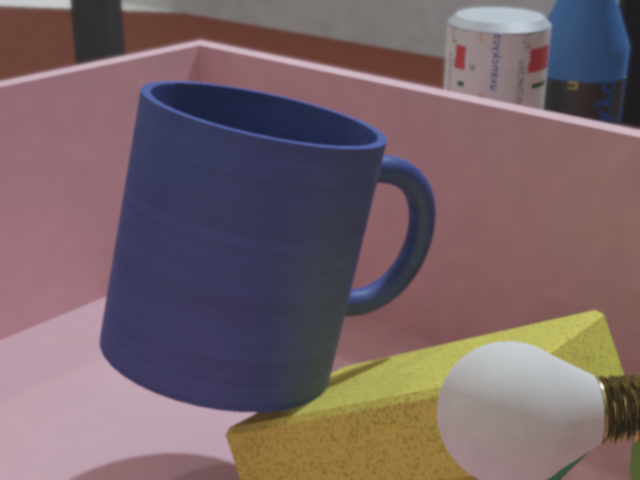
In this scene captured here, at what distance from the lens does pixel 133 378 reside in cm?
31.1

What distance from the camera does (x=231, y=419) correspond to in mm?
401

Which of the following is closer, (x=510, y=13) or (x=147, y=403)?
(x=147, y=403)

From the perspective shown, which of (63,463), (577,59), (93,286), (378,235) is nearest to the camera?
(63,463)

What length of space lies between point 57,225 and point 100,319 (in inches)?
1.97

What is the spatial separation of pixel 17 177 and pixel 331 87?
0.147 m

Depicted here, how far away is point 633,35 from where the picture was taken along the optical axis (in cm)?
176.2

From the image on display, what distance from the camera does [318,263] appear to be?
30.1 cm

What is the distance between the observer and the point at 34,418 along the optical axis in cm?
40.1

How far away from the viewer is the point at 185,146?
0.287m

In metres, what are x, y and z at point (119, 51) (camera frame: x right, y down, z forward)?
(-0.363, -0.341, 1.794)

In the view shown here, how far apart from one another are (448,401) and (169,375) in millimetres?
102

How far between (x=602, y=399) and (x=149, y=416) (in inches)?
8.57

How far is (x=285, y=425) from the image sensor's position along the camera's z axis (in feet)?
1.020

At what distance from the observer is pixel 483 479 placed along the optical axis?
0.781 feet

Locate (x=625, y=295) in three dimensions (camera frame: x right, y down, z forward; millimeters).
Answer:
(120, 22, 388)

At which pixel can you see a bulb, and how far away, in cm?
(530, 412), 22.7 cm
